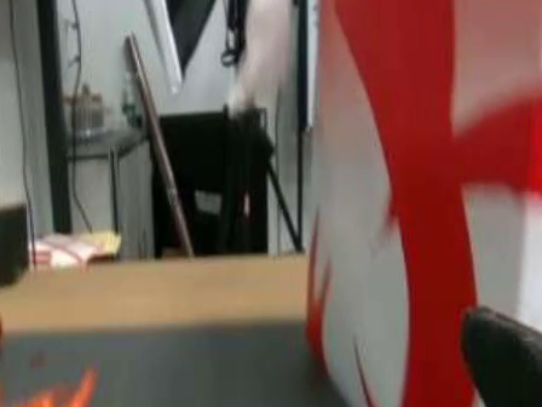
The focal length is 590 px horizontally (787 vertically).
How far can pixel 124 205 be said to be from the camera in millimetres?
2035

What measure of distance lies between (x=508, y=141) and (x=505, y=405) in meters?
0.116

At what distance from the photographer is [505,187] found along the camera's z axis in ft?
0.708

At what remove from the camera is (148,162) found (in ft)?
8.697

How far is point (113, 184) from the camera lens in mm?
1859

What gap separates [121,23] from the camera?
2.698 metres

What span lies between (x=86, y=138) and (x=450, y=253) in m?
1.699

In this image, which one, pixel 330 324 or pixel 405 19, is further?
pixel 330 324

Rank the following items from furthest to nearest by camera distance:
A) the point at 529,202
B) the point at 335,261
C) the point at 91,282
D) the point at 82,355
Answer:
the point at 91,282
the point at 82,355
the point at 335,261
the point at 529,202

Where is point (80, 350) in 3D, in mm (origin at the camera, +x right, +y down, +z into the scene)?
(-174, 100, 506)

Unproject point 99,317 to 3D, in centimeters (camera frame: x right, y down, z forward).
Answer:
(-18.0, 9.0, 59.0)

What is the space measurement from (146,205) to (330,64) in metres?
2.412

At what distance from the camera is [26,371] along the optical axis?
467 mm

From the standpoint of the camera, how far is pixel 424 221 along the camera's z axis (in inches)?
10.29

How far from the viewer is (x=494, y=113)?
22.1cm

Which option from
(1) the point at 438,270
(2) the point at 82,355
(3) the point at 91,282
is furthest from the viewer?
(3) the point at 91,282

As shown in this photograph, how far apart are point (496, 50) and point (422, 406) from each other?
0.384 ft

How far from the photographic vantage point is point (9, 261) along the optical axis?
2.306ft

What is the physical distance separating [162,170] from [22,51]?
1415mm

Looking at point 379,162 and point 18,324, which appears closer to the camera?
point 379,162

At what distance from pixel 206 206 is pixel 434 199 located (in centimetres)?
250.5

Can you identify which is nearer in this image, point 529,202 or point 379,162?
point 529,202

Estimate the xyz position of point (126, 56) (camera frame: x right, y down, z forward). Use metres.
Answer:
(-0.680, -0.510, 2.716)
